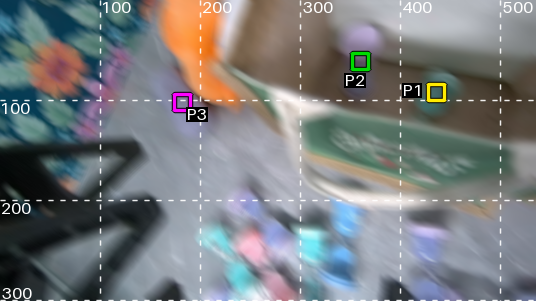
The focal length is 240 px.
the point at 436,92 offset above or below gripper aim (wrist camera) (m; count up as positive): 0.020
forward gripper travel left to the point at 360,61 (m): 0.234
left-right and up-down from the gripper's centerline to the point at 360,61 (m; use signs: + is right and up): [0.096, 0.055]
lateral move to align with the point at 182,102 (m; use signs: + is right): -0.160
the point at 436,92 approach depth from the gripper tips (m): 0.249
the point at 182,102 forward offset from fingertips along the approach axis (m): 0.352
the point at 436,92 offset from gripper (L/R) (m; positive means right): 0.203
